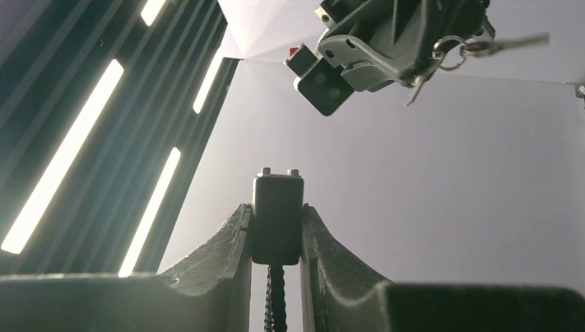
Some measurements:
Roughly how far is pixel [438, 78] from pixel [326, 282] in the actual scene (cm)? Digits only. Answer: 108.6
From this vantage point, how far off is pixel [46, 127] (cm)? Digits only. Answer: 187.3
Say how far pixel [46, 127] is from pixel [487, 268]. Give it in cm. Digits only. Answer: 211.6
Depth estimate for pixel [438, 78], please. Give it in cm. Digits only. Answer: 103.8
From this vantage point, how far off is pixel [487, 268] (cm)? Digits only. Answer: 77.6
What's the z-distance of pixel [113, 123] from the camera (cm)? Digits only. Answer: 235.7
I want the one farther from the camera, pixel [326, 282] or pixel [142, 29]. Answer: pixel [142, 29]
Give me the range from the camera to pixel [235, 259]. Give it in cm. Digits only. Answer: 8.9
